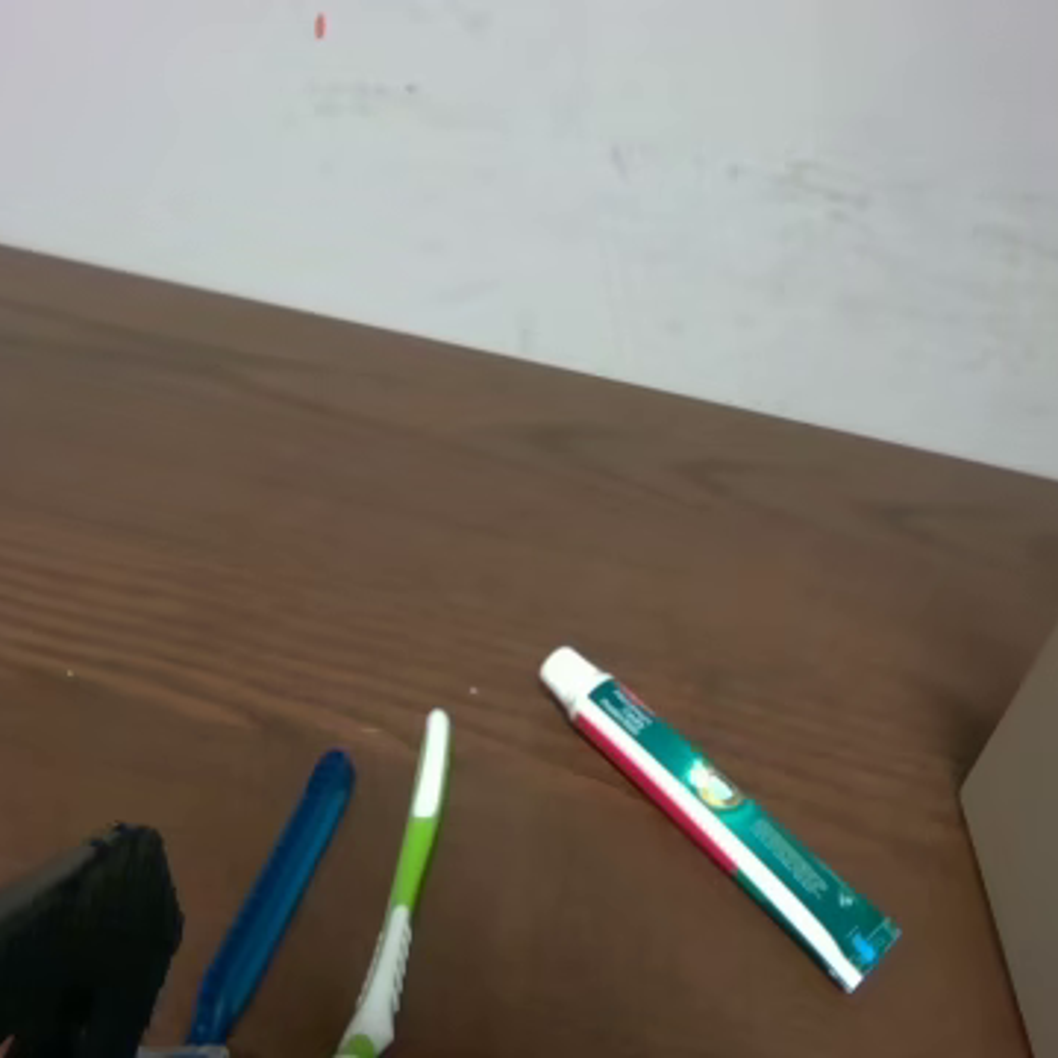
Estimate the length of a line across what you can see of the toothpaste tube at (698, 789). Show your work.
Actual span ~ 14.4 cm
Opposite edges: (556, 651), (874, 960)
Span in the image = sqrt((874 - 556)**2 + (960 - 651)**2) = 443 px
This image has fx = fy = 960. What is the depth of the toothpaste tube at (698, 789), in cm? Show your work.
Depth = focal length * actual span / span in the image = 960 * 14.4 / 443 = 31.2 cm
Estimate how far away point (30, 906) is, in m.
0.073
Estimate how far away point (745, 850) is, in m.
0.297
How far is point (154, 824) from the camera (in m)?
0.277
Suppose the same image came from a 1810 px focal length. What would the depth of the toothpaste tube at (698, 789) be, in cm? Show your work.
Depth = focal length * actual span / span in the image = 1810 * 14.4 / 443 = 58.8 cm
